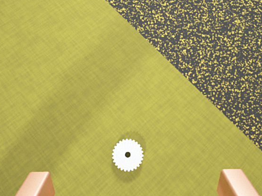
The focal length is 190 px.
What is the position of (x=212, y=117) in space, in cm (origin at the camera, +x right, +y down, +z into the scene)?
(17.1, 4.1, 39.1)

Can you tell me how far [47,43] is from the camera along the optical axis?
423mm

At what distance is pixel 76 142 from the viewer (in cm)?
36.9

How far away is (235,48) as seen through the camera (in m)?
1.264

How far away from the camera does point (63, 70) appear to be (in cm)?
40.8

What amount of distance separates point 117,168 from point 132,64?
21.8 cm

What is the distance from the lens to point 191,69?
1212mm

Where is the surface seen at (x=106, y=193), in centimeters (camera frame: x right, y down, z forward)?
(-4.5, 17.6, 34.7)

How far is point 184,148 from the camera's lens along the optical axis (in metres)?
0.373

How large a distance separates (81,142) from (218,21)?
4.424ft

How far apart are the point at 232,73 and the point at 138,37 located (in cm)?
101.1

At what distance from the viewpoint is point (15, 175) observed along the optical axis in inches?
13.79

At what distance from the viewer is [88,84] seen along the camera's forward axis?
40.1 centimetres

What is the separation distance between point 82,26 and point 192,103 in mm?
307

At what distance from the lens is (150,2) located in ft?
4.398

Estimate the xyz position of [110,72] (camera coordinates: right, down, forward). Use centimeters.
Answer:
(-4.5, -5.6, 41.0)

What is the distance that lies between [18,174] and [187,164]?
0.319 m

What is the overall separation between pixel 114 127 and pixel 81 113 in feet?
0.235
